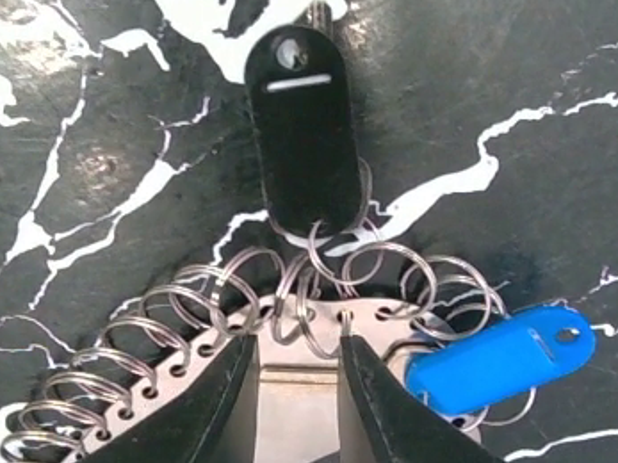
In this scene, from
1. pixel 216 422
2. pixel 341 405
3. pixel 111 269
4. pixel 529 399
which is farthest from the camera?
pixel 529 399

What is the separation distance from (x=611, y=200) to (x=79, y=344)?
0.453 ft

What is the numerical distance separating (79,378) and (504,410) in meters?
0.117

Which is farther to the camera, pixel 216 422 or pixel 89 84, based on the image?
pixel 89 84

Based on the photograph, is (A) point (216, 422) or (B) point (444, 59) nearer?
(A) point (216, 422)

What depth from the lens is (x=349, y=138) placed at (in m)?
0.156

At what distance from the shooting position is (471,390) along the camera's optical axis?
0.580ft

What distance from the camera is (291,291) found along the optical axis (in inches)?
6.82

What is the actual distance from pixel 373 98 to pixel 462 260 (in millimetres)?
45

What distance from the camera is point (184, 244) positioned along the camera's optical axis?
16.8cm

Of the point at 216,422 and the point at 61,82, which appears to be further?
the point at 61,82

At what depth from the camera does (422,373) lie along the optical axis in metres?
0.177

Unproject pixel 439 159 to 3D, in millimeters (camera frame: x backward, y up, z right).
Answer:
(-163, 17, 30)

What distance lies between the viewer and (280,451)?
0.633 feet

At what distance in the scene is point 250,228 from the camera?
167mm

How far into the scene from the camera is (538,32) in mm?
152

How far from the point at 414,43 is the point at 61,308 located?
10.5 centimetres

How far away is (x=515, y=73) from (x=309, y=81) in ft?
0.151

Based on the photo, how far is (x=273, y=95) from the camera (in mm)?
151

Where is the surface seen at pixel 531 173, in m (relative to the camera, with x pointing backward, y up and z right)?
(-0.166, 0.014, 0.053)

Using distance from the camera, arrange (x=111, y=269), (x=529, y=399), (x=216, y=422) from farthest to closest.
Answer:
(x=529, y=399), (x=111, y=269), (x=216, y=422)

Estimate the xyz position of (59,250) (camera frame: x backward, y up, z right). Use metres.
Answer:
(-0.166, -0.005, -0.060)

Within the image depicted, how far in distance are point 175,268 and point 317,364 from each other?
4.5 centimetres
